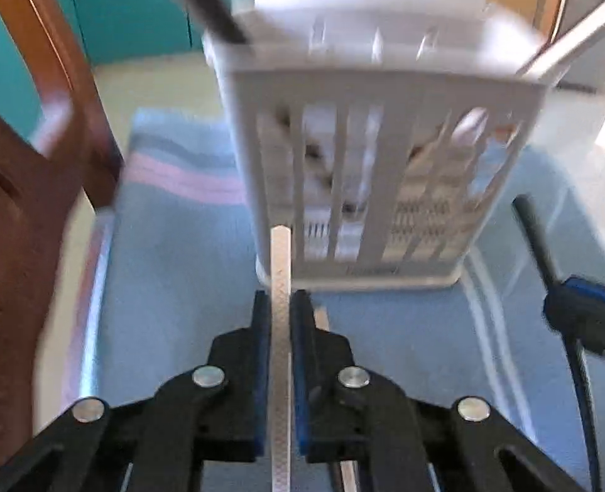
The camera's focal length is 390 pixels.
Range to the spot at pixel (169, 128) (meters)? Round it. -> 0.28 m
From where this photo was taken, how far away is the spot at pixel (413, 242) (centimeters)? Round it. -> 20 cm
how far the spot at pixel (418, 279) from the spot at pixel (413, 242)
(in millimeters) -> 35 mm
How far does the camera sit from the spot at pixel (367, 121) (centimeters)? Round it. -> 14 cm
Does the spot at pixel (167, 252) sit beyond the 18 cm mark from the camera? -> yes
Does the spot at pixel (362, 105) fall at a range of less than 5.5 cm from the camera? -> no
